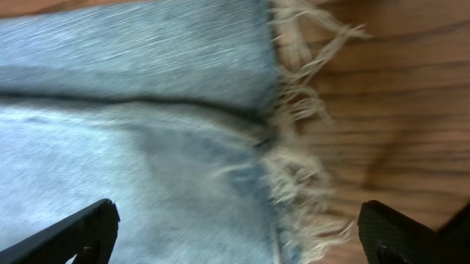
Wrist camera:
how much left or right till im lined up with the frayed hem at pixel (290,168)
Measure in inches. right by 0.9 in
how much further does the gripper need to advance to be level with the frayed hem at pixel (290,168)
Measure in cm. 1.8 cm
